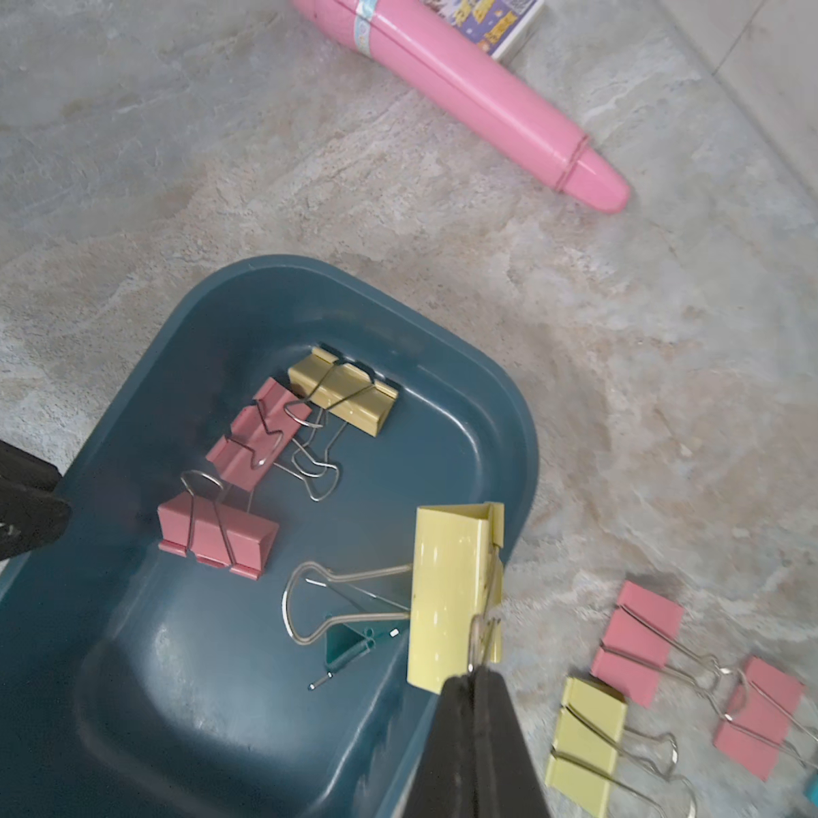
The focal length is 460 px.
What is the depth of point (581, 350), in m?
0.272
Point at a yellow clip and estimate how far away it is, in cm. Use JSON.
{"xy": [333, 382], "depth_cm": 23.5}
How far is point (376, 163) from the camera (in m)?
0.274
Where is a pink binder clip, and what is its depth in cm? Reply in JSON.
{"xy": [228, 538], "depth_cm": 21.9}
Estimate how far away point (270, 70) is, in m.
0.276
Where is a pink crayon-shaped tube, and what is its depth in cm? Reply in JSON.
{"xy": [397, 32], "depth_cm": 25.1}
